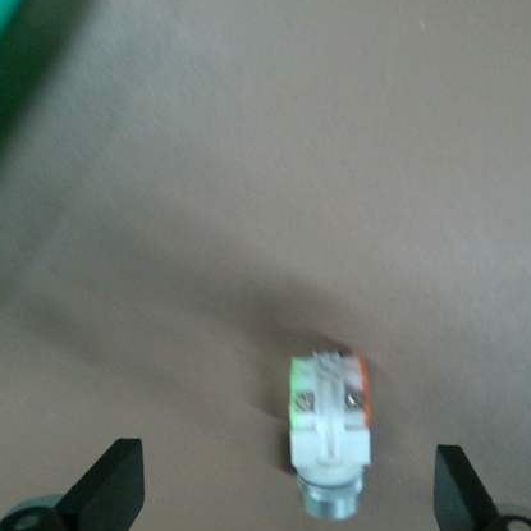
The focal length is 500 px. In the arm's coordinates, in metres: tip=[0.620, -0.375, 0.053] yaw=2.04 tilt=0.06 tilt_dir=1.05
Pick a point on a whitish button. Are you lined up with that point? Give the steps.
Whitish button: at (329, 429)
Where the gripper would land: (292, 442)
Offset right in the picture ≈ 0.015 m
Offset up in the picture ≈ 0.005 m
Picture right, in the arm's axes = (cos(yaw), sin(yaw)) = (cos(2.04), sin(2.04)) = (-0.452, 0.892)
Picture up, in the arm's axes = (-sin(yaw), cos(yaw)) = (-0.892, -0.452)
Move = offset right × picture right + offset up × picture up = 0.015 × (-0.452, 0.892) + 0.005 × (-0.892, -0.452) = (-0.011, 0.011) m
Goal = tip + move = (0.620, -0.375) + (-0.011, 0.011) = (0.609, -0.364) m
Length of the move = √((-0.011)² + 0.011²) = 0.016 m
Lined up (within 0.02 m)? 0.016 < 0.02, so yes
